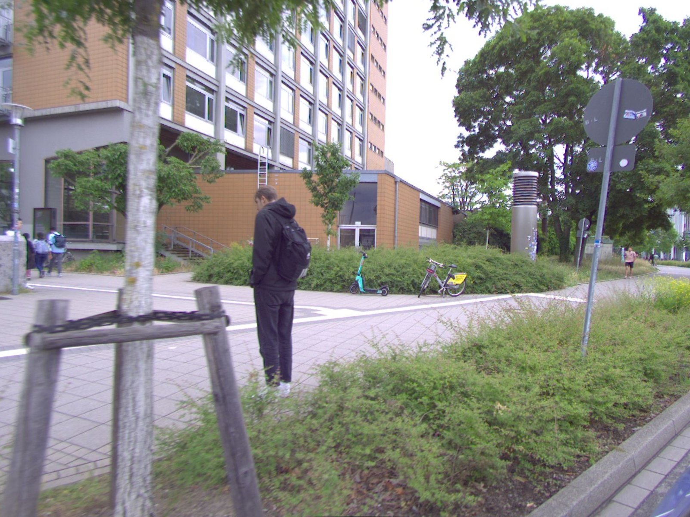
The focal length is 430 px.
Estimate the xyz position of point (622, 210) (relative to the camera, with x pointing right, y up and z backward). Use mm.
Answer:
(17300, 2866, -25973)

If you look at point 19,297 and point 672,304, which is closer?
point 672,304

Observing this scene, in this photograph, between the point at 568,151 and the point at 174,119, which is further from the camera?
the point at 568,151

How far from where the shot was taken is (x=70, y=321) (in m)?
7.13

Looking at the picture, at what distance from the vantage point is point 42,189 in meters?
22.9

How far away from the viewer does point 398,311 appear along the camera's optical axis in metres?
9.14

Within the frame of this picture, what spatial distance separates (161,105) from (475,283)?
12807 millimetres

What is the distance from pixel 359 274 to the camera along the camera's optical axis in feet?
41.9

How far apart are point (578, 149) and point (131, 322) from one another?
26936mm

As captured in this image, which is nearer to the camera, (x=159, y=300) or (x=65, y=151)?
(x=159, y=300)

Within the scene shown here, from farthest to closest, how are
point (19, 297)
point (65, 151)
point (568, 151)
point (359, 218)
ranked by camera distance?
point (568, 151), point (359, 218), point (65, 151), point (19, 297)

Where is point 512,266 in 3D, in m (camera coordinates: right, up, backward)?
(5.76, -0.26, -14.51)

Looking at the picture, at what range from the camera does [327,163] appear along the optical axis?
615 inches

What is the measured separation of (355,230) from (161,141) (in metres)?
19.9

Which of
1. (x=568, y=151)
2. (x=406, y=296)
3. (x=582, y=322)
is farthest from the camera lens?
(x=568, y=151)

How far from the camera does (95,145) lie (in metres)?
21.6

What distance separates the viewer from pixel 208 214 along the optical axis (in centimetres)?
2375

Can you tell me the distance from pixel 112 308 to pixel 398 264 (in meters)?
8.07

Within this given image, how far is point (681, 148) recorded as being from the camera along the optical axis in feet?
29.5

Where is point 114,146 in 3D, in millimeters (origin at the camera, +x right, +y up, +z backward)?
(-9884, 4632, -18700)

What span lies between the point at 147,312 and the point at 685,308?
9602 millimetres

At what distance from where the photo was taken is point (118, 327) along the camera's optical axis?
6.78 meters

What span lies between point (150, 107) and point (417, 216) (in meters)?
25.2
